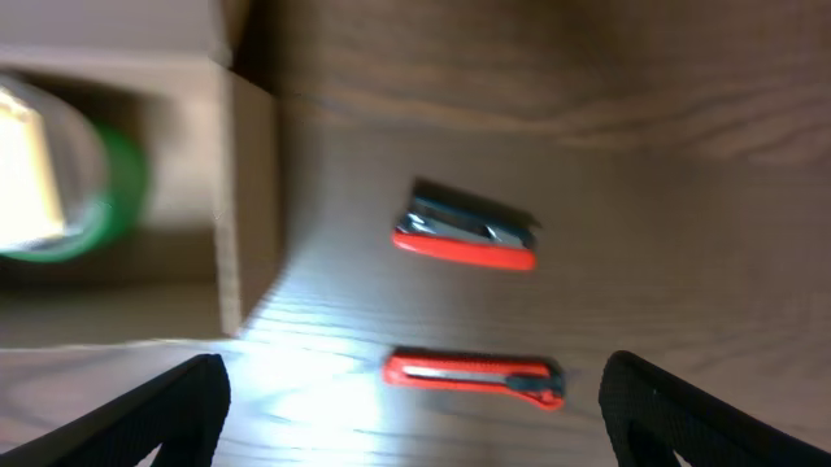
Query: Could you work out how far sideways the hand needs to shift to line up with the box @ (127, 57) (mm)?
Result: left: 129mm
Query: For alignment with the small yellow spiral notepad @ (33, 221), what lateral step should the arm take (mm)?
Result: left: 181mm
Query: How far is it, along the gripper's heading, from the fingertips to the box (mm)?
Result: 131mm
Query: Along the approach axis, how far is the small yellow spiral notepad ahead of the jaws (mm)?
Result: 110mm
Query: What vertical offset, in the gripper frame, lies between the box and the gripper's approach axis (mm)?
Result: up: 65mm
